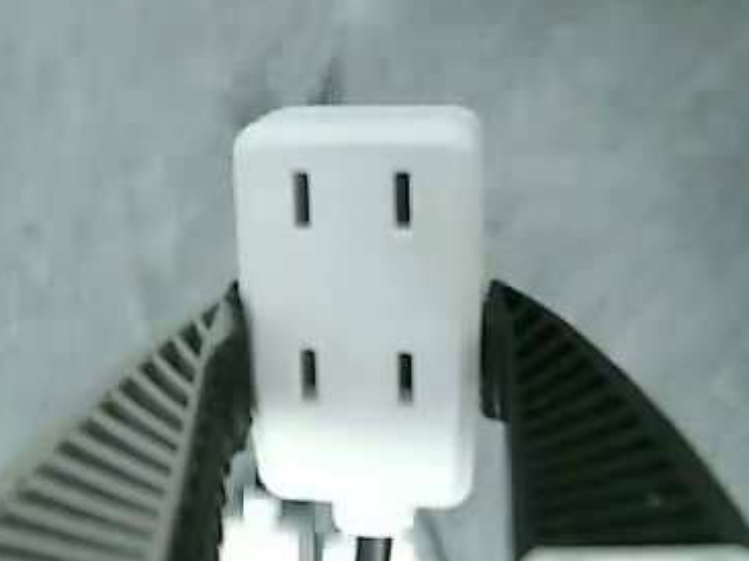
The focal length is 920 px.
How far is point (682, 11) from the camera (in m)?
0.240
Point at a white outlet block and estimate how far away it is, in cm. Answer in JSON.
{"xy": [357, 281], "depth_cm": 11.9}
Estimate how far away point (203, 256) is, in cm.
28.9
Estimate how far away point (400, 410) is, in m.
0.122
